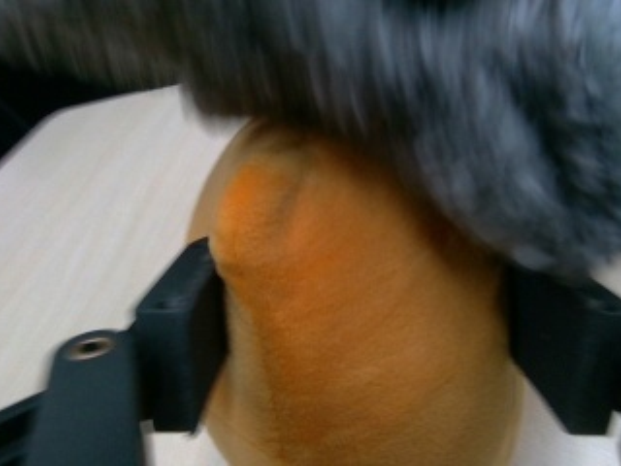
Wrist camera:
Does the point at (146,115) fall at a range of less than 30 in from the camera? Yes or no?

yes

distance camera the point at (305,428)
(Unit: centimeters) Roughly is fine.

8 cm

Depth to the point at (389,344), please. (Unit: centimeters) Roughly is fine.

8 cm

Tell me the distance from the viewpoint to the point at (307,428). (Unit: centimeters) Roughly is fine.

8 cm

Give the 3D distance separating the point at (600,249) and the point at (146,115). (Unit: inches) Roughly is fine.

18 in

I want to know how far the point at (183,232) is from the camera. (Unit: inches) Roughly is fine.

12 in

